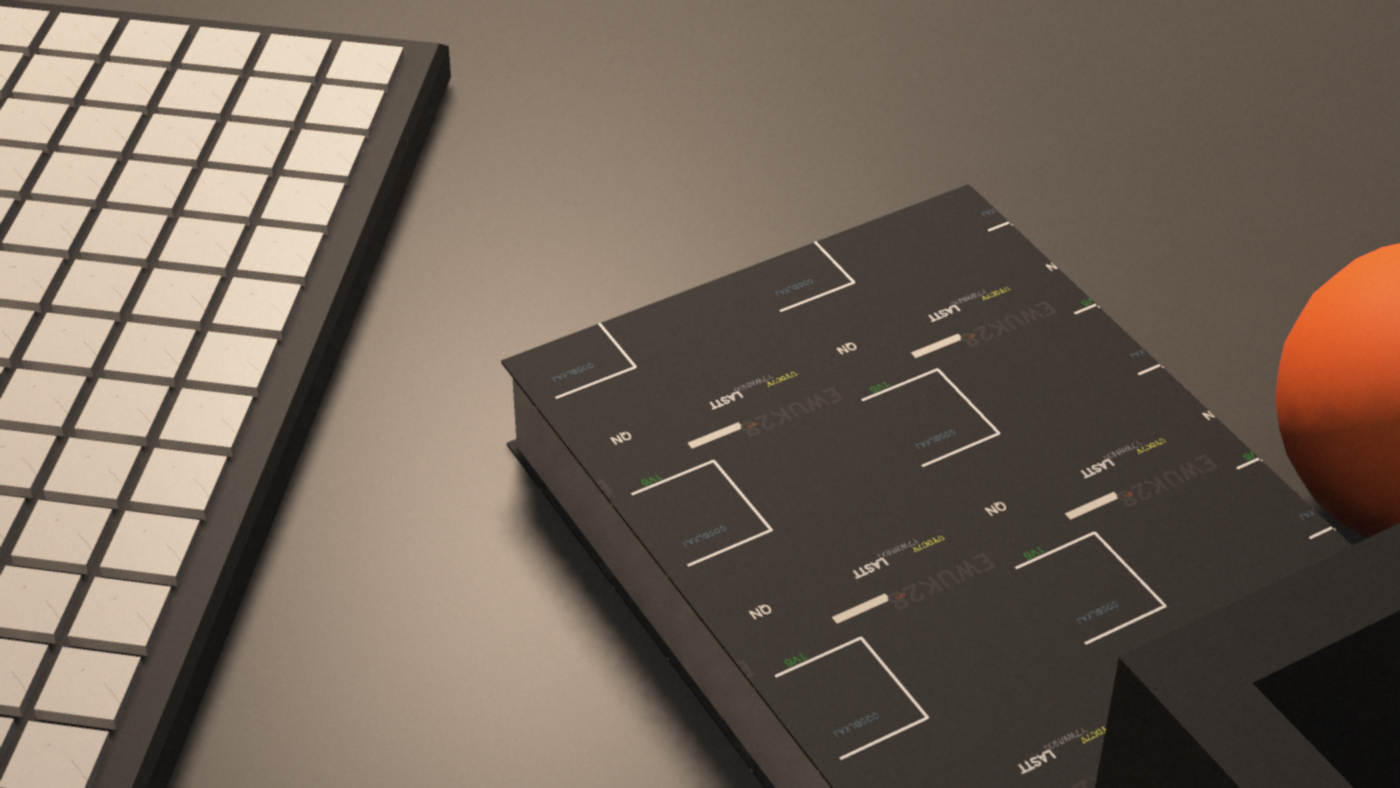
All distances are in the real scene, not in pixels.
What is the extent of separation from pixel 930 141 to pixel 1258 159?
84 millimetres

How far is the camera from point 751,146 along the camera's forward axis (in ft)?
2.101

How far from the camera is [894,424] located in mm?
528

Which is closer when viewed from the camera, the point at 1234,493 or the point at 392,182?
the point at 1234,493

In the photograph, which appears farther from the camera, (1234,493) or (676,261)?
(676,261)

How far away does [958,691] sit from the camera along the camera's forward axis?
0.475 metres

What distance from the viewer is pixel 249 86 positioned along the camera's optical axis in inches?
24.78

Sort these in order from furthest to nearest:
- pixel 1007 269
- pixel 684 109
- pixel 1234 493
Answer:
pixel 684 109
pixel 1007 269
pixel 1234 493

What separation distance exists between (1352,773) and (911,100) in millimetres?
360

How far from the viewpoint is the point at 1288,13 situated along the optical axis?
685 millimetres

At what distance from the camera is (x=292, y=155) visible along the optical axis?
23.97 inches

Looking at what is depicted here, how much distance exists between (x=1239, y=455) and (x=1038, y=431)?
42 mm

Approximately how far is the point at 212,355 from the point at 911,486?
160 millimetres

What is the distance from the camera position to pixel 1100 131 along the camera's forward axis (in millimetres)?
646

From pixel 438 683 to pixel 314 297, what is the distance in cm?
11.0

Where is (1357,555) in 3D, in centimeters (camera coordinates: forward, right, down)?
(30.4, 8.0, 2.0)

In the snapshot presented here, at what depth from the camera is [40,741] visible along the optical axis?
0.476 m

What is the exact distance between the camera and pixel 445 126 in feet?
2.119

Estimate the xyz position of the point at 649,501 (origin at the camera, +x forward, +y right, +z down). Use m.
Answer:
(0.511, -0.010, 0.022)

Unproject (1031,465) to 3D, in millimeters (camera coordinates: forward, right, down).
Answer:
(519, 69, 15)

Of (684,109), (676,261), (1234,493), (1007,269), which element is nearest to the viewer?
(1234,493)

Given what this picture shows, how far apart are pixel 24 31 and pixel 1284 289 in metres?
0.326
